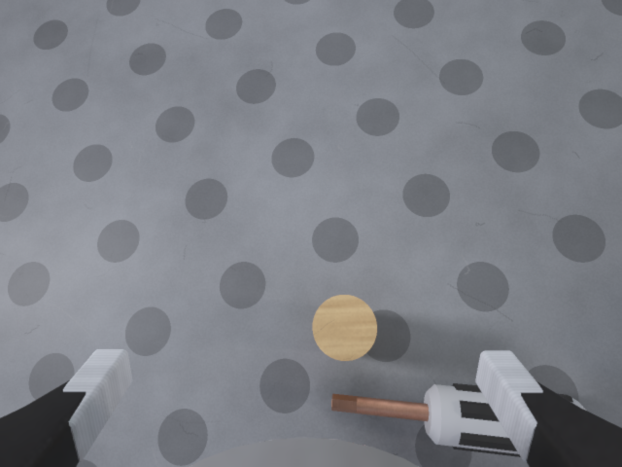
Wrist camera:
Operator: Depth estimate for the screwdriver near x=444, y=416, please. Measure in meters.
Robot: 0.139
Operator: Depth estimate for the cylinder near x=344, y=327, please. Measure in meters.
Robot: 0.119
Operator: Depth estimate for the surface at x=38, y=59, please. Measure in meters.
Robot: 0.232
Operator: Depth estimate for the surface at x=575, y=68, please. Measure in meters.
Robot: 0.196
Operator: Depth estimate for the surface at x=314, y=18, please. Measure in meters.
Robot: 0.221
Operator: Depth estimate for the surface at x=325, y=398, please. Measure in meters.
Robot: 0.165
